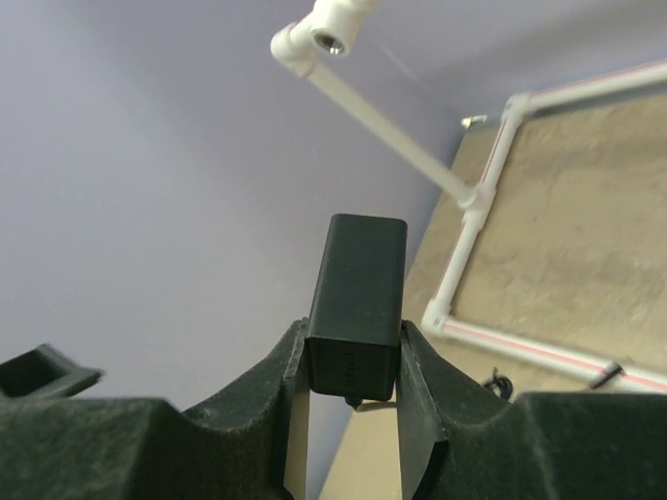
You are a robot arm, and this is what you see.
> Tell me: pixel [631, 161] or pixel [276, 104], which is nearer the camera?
pixel [631, 161]
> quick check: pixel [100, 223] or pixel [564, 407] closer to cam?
pixel [564, 407]
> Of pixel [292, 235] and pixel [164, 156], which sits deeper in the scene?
pixel [292, 235]
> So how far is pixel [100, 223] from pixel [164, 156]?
0.116 m
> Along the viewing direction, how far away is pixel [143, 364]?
0.606 m
